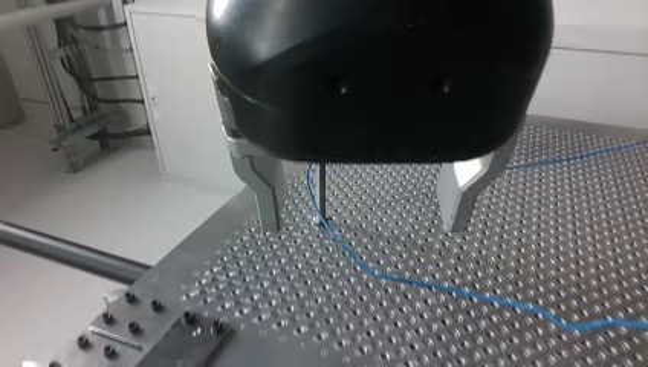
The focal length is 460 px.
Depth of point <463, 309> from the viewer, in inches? Approximately 17.5 inches.
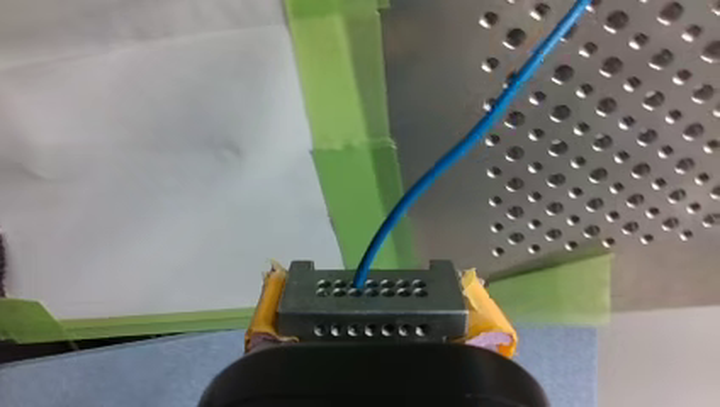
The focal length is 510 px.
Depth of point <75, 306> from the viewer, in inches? Approximately 15.2 inches.
